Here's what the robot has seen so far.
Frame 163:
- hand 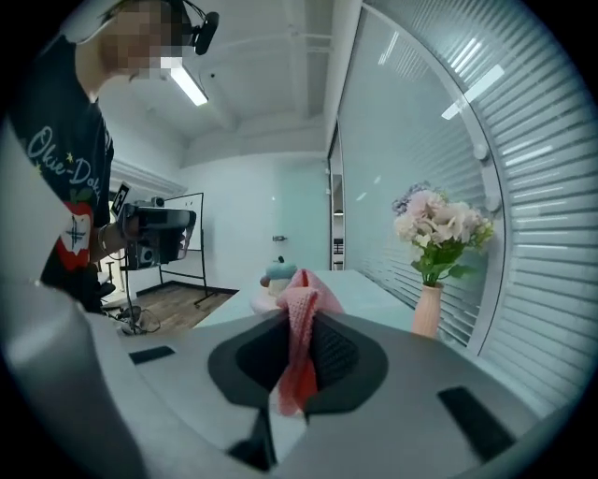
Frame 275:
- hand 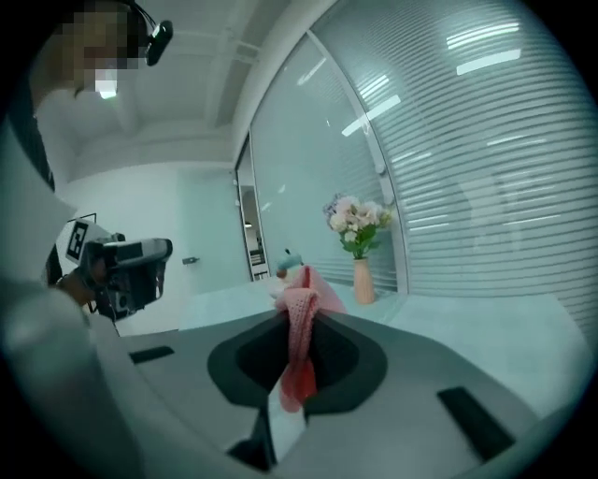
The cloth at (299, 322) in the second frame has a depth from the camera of 8.5cm.
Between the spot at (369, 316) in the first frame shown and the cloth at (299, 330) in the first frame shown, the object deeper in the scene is the spot at (369, 316) in the first frame shown.
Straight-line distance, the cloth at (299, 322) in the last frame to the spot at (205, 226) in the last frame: 214.8cm.
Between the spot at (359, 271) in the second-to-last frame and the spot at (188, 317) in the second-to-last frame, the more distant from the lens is the spot at (188, 317) in the second-to-last frame.
